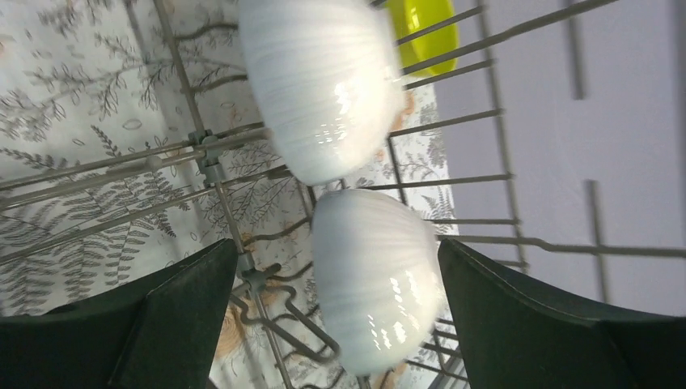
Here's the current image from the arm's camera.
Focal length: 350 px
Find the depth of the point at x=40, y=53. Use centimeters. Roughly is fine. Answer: Approximately 18 cm.
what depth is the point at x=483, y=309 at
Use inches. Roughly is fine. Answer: Approximately 4 in.
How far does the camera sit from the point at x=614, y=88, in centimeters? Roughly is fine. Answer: Approximately 40 cm.
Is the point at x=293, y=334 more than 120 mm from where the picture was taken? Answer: Yes.
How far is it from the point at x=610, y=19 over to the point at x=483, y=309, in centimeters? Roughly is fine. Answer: Approximately 44 cm.
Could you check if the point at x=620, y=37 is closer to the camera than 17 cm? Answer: No.
